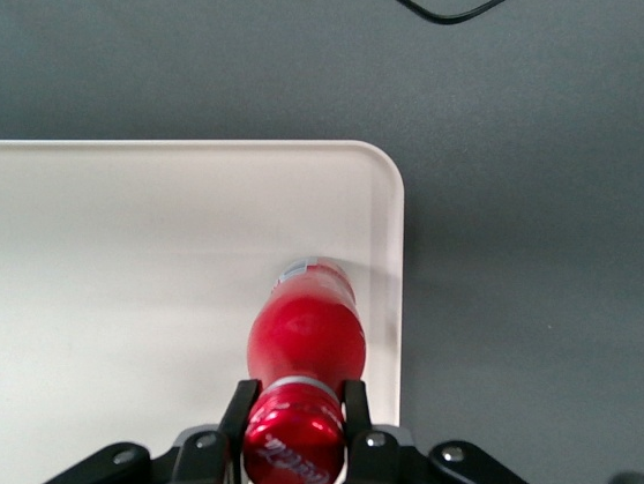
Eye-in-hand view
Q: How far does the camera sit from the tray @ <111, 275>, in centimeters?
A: 30 centimeters
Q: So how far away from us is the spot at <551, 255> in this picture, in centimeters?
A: 29 centimeters
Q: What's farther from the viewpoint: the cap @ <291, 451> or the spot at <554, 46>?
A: the spot at <554, 46>
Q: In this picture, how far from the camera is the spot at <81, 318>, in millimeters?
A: 300 millimeters
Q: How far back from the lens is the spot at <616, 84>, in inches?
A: 11 inches
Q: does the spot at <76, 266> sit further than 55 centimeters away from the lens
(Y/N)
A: N
